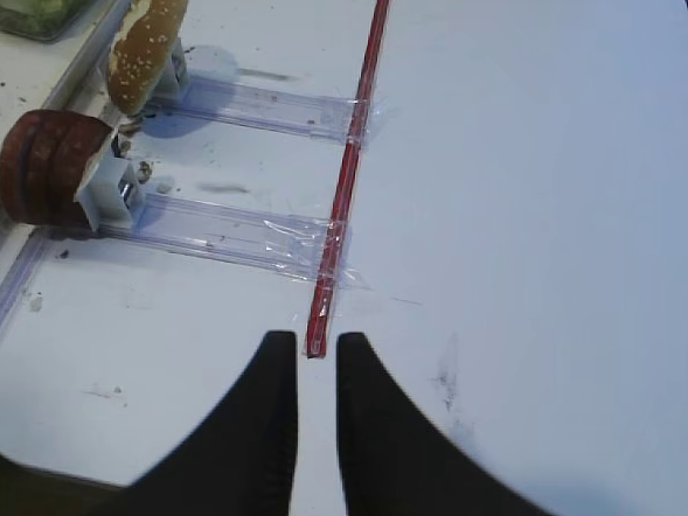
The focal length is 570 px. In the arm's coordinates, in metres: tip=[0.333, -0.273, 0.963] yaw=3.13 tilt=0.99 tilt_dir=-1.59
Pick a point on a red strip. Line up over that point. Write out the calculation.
Red strip: at (349, 155)
Spot straight below the gripper: (308, 507)
Error right in the picture: about 0.027 m
Error up in the picture: about 0.211 m
Picture right, in the arm's axes = (cos(yaw), sin(yaw)) = (cos(3.13), sin(3.13)) = (-1.000, 0.012)
Picture up, in the arm's axes = (-sin(yaw), cos(yaw)) = (-0.012, -1.000)
Move = error right * picture right + error up * picture up = 0.027 * (-1.000, 0.012) + 0.211 * (-0.012, -1.000) = (-0.030, -0.211) m
Goal = tip + move = (0.333, -0.273) + (-0.030, -0.211) = (0.303, -0.484) m
Distance to move = sqrt((-0.030)^2 + (-0.211)^2) = 0.213 m
Lined up before moving (within 0.02 m)? 0.213 >= 0.02, so no
